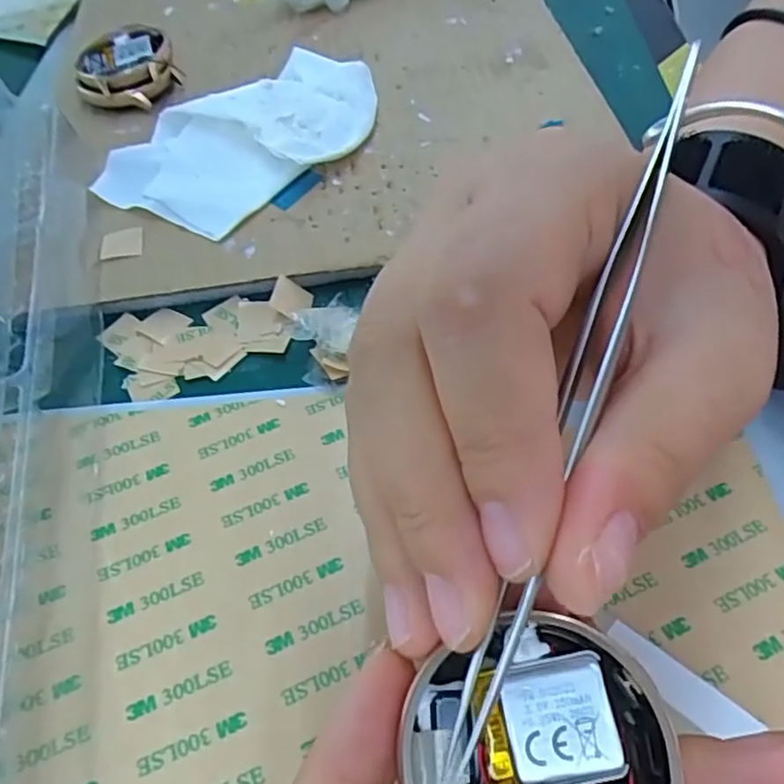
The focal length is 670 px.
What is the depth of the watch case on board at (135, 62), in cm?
31.8
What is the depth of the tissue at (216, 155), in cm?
28.0
